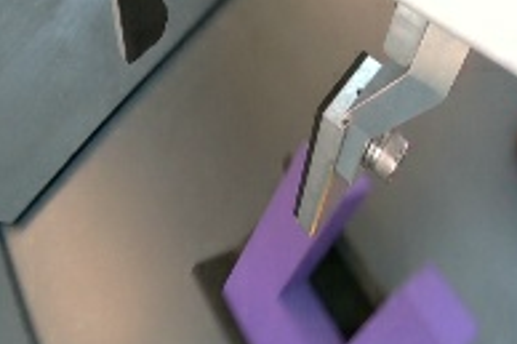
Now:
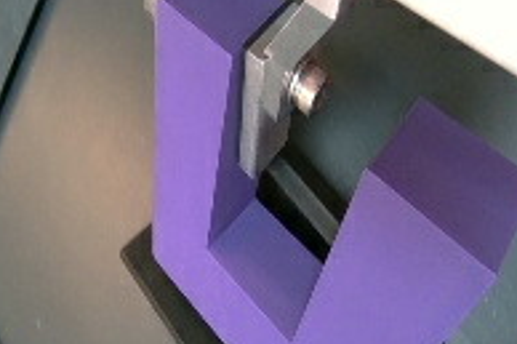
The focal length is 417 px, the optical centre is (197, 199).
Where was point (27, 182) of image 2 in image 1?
[99, 206]
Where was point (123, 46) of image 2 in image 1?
[209, 133]
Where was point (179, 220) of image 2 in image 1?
[266, 246]
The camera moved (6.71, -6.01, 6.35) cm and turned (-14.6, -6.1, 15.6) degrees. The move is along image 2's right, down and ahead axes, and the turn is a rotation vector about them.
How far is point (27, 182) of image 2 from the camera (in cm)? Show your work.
Same point in image 1: (99, 206)
Lens distortion: small
Without the rotation = (99, 206) rotated by (14.6, 6.1, -15.6) degrees = (134, 121)
Disparity in x = 134 − 27 = 107 px
Pixels from centre = 134 − 197 = -63 px
Depth = (focal length × move right − pixels from centre × move ahead) ÷ disparity = (417 × 6.71 − (-63) × 6.35) ÷ 107 = (2798.07 − (-400.05)) ÷ 107 = 3198.12 ÷ 107 = 29.9 cm
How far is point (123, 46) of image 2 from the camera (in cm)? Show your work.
Same point in image 1: (209, 133)
Lens distortion: small, but non-square pixels can throw off triangulation
Estimated depth ≈ 25.6 cm
